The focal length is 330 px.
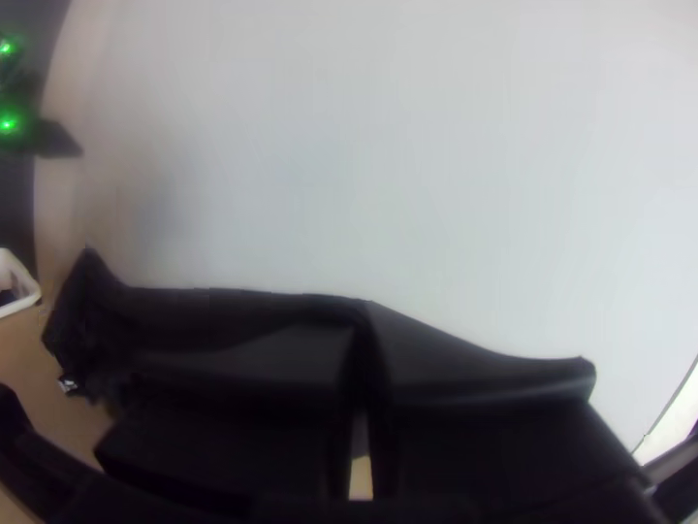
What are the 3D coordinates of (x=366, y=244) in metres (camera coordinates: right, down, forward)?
(0.032, -0.032, 0.589)

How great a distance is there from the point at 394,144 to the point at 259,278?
1.241 feet

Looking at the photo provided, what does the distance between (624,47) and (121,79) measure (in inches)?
47.97

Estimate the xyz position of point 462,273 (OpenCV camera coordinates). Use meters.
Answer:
(0.196, 0.022, 0.554)

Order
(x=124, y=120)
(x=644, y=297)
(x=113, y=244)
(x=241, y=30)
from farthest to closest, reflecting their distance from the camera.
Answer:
(x=113, y=244)
(x=124, y=120)
(x=241, y=30)
(x=644, y=297)

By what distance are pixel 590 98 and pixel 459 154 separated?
270 millimetres

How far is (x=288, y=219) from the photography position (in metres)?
0.621

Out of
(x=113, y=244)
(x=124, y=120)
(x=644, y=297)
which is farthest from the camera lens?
(x=113, y=244)

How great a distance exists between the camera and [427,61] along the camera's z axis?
47.4 centimetres

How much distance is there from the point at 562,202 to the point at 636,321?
1.027ft

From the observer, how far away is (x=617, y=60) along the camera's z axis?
0.363 m

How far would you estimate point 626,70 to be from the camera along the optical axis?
0.361 m

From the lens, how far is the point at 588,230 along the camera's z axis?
1.536ft

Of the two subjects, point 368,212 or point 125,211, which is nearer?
point 368,212

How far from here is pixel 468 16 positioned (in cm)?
42.8

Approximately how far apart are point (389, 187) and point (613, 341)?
1.795 feet

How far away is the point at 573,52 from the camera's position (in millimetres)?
390

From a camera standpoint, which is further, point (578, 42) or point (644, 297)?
point (644, 297)

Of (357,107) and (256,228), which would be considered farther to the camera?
(256,228)

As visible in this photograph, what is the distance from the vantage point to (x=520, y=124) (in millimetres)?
460

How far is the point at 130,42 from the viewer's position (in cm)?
64.2

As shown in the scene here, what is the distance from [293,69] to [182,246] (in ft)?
1.541

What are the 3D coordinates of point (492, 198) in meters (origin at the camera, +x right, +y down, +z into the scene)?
(0.237, -0.101, 0.507)
